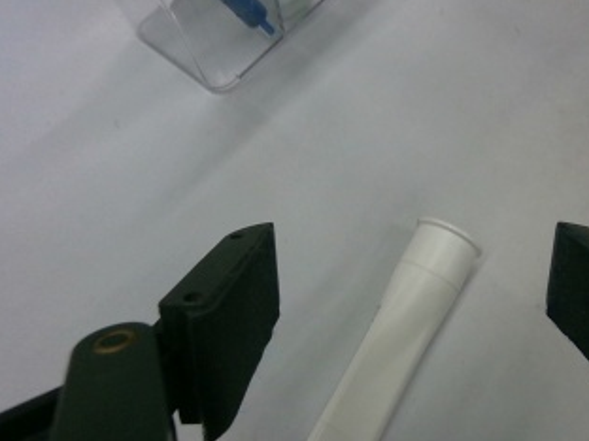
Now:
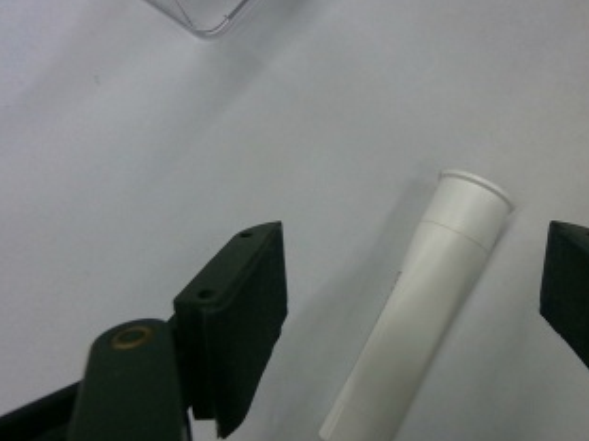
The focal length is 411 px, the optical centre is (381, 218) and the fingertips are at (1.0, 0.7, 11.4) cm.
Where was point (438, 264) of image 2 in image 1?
[414, 299]
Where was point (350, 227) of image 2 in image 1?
[335, 264]
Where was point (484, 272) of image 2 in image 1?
[455, 308]
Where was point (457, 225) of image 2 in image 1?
[431, 265]
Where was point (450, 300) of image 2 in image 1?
[424, 331]
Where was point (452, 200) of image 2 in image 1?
[427, 244]
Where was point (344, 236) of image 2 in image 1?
[330, 272]
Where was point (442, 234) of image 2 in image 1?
[418, 273]
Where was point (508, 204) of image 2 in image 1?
[476, 249]
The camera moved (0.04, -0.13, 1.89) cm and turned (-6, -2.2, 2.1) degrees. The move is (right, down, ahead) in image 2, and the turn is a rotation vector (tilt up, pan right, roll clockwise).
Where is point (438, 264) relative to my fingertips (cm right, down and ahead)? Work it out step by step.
In image 1: (414, 299)
Lens distortion: small
Without the rotation = (414, 299) rotated by (6, 2.2, -2.1) degrees = (431, 254)
Disparity in y = 254 - 264 = -10 px
Pixels from centre = 254 - 218 = 36 px
Depth = (focal length * move down - pixels from centre * move ahead) / disparity = (411 * (-0.13) - 36 * 1.89) / (-10) = (-53.43 - 68.04) / (-10) = -121.47 / (-10) = 12.1 cm
Right of the camera = (x - centre x) * depth / focal length = (438 - 381) * 12.1 / 411 = 1.7 cm
Down from the camera = (y - centre y) * depth / focal length = (264 - 218) * 12.1 / 411 = 1.4 cm
From the fingertips = (right, down, depth) - fingertips = (1.7, 1.4, 12.1) - (1.0, 0.7, 11.4) = (0.7, 0.7, 0.7) cm
Would closing now pinch that exact spot? maybe
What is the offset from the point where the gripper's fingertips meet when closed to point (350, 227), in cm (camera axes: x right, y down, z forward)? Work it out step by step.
In image 1: (335, 264)
Lens distortion: small
Without the rotation = (335, 264) rotated by (6, 2.2, -2.1) degrees = (352, 222)
Disparity in y = 222 - 227 = -5 px, too small to triangulate
Estimated depth: about 14.6 cm
Right of the camera = (x - centre x) * depth / focal length = (350 - 381) * 14.6 / 411 = -1.1 cm
Down from the camera = (y - centre y) * depth / focal length = (227 - 218) * 14.6 / 411 = 0.3 cm
From the fingertips = (right, down, depth) - fingertips = (-1.1, 0.3, 14.6) - (1.0, 0.7, 11.4) = (-2.1, -0.4, 3.2) cm
Would closing now pinch that exact spot? no
